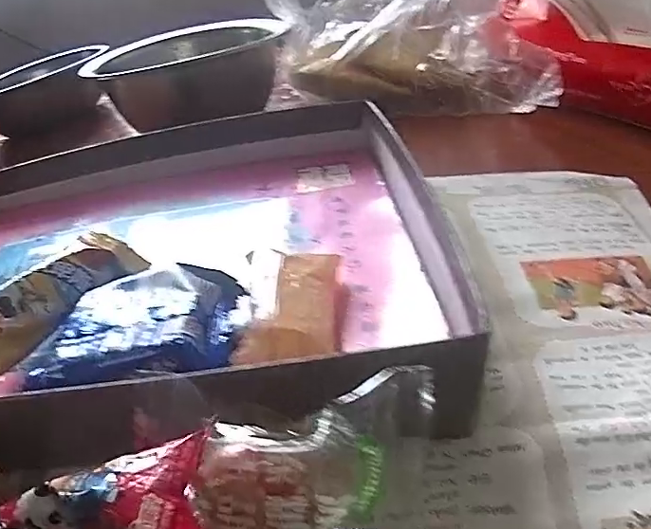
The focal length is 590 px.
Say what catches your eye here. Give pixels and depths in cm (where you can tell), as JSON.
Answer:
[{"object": "clear-wrapped pastry", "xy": [283, 483]}, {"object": "red panda-print snack", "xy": [121, 521], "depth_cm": 10.6}]

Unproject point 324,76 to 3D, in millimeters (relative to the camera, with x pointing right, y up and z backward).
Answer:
(4, 147, -441)

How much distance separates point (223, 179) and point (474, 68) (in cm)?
19.7

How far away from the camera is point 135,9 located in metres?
1.27

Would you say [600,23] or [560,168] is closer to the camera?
[560,168]

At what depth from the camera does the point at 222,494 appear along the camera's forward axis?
12.3cm

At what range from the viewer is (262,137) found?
350 millimetres

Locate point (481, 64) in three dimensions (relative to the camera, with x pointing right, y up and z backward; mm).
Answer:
(114, 143, -387)

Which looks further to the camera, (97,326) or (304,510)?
(97,326)

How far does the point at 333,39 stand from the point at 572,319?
297mm

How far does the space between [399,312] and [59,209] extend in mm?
233

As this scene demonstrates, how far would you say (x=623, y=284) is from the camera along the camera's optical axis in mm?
238

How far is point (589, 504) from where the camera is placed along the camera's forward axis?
0.15 metres

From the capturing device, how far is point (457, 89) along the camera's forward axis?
0.42 m

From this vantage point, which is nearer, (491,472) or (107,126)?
(491,472)

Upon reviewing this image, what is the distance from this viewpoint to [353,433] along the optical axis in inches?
5.37

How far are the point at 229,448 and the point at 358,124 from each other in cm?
26.0

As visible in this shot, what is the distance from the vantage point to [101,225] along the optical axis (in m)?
0.31
